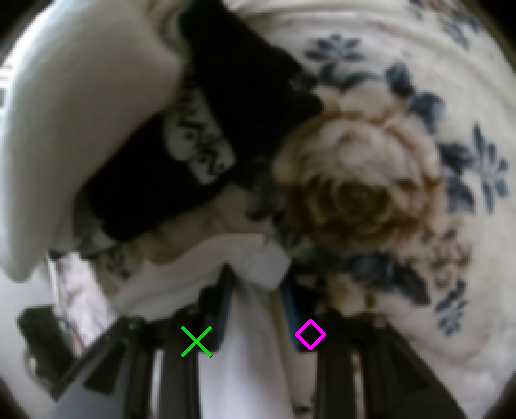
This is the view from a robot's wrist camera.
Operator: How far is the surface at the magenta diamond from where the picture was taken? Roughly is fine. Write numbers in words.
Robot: Seven centimetres.
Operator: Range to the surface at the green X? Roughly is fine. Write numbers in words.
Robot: Seven centimetres.
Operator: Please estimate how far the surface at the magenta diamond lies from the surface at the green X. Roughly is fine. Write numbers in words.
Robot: Five centimetres.
